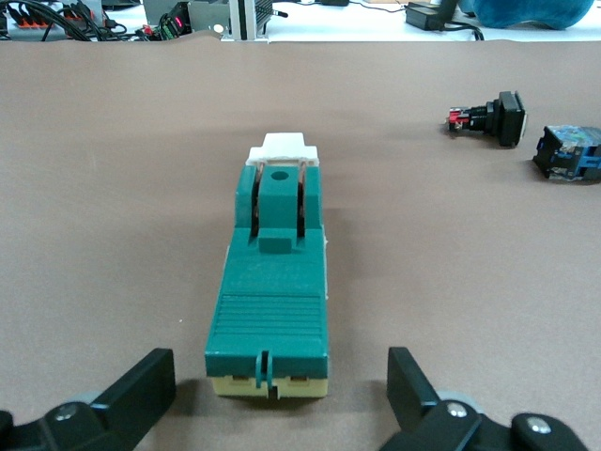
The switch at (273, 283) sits 4.5 centimetres from the gripper's fingertips.
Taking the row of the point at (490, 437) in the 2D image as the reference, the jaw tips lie above it.
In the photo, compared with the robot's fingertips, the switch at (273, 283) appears higher.
